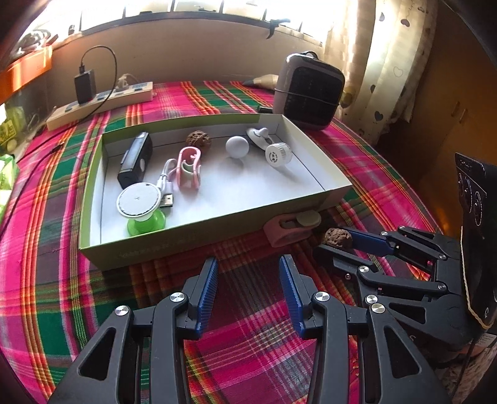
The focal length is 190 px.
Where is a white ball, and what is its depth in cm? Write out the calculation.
Location: (237, 145)
Endpoints: (225, 147), (249, 147)
Span in the image = 249 - 225 = 24 px
Actual span ≈ 2.6 cm
Distance = focal length * actual span / span in the image = 190 * 2.6 / 24 = 20.6 cm
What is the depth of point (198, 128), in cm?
20.8
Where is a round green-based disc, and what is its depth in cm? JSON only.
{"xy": [156, 223], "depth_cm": 13.6}
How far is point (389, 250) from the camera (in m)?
0.126
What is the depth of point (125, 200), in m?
0.112
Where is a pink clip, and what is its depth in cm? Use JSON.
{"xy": [292, 227], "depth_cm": 14.4}
